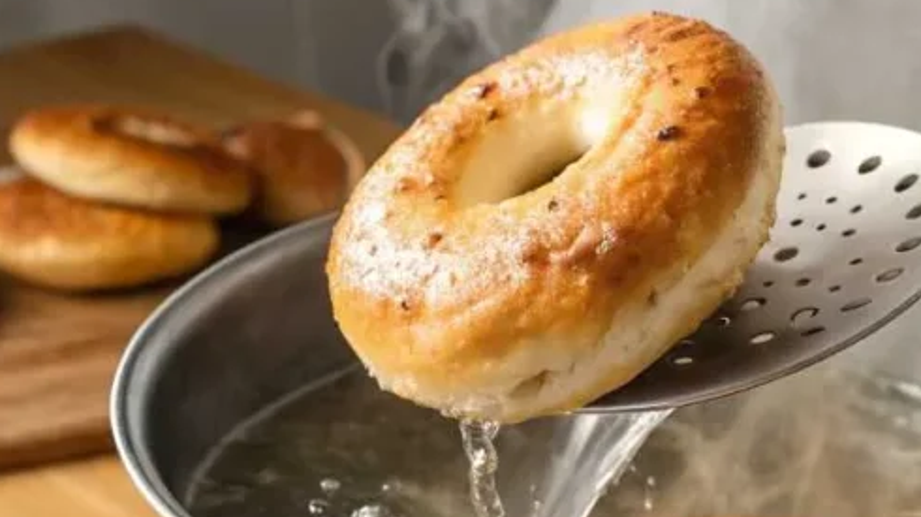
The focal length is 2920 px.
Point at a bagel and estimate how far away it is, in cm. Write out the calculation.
Position in the image: (559, 219)
Edges: (363, 358), (767, 78)
Apparent size = sqrt((767 - 363)^2 + (358 - 78)^2) = 492 px
Actual size ≈ 11.5 cm
Distance from the camera = focal length * actual size / apparent size = 2920 * 11.5 / 492 = 68.3 cm
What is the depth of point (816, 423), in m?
0.82
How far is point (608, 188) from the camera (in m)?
0.67
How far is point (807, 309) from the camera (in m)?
0.72
